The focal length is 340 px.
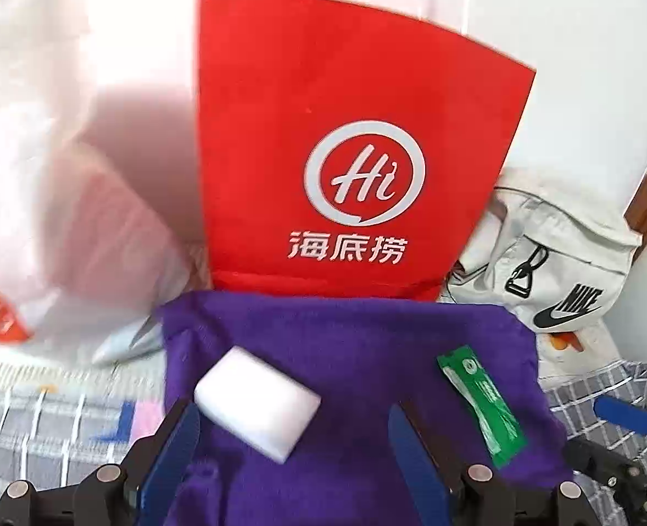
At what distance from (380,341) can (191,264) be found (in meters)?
0.189

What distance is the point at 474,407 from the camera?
274 millimetres

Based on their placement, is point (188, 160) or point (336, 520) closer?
point (336, 520)

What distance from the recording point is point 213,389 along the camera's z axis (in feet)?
0.706

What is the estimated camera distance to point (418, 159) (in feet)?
0.727

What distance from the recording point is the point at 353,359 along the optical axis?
29.3 centimetres

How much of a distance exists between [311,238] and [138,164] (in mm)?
188

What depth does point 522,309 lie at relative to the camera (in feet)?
1.109

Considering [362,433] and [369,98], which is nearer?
[369,98]

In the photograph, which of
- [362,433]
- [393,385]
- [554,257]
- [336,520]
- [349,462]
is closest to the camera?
[336,520]

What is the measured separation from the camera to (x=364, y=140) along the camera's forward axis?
20.8 cm

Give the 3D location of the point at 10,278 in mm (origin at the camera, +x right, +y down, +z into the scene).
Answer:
(-167, -1, 123)

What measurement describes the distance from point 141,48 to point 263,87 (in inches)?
6.21

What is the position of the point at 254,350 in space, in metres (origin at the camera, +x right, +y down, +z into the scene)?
(-0.060, 0.074, 0.279)

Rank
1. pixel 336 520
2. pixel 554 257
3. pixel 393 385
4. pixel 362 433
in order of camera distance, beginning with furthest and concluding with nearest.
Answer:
pixel 554 257, pixel 393 385, pixel 362 433, pixel 336 520

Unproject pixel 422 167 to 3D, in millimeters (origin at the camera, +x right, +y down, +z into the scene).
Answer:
(70, -69, 226)

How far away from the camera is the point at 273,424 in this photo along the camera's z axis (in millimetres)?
208

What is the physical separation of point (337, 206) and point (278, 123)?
0.076m

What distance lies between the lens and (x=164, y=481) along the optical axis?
68 millimetres

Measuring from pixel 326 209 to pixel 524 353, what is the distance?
24.7cm

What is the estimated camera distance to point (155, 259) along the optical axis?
0.235 metres

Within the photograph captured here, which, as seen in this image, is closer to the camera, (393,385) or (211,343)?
(211,343)

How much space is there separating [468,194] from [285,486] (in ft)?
0.855
